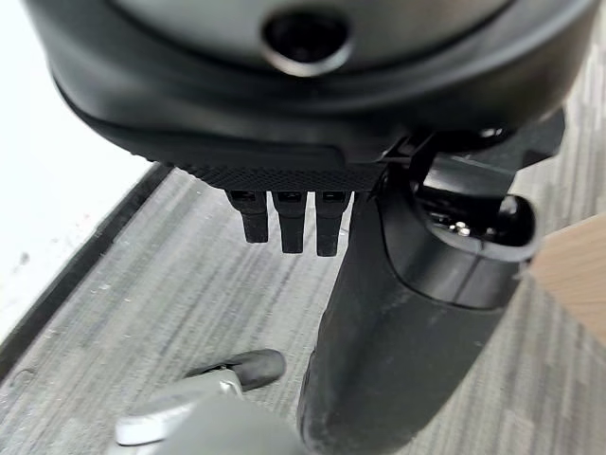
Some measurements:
Depth reading at point 98,415?
About 46.2 centimeters.
the depth at point 588,157?
Estimated at 94.4 centimeters.
If I'm looking through this camera, how far away is point 297,275?
The depth is 60.5 centimeters.
Which one is deeper in the image, point 209,25 or point 237,256?
That's point 237,256.
Need depth of point 275,350 from the camera.
That's 55.2 centimeters.
Estimate the distance between the camera and point 164,198.
About 58.2 centimeters from the camera.
